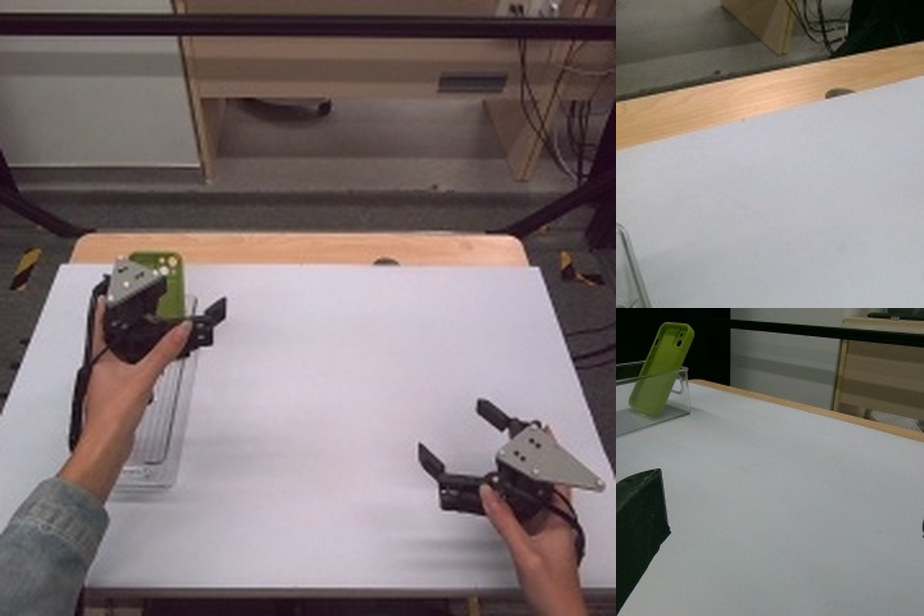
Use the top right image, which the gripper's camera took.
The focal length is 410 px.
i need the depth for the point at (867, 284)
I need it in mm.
284 millimetres
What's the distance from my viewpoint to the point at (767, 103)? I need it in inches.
18.1 inches
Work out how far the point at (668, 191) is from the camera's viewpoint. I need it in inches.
12.5 inches
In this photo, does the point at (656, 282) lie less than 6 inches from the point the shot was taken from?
no
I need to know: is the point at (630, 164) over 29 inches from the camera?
no
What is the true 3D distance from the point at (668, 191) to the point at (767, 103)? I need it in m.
0.183 metres
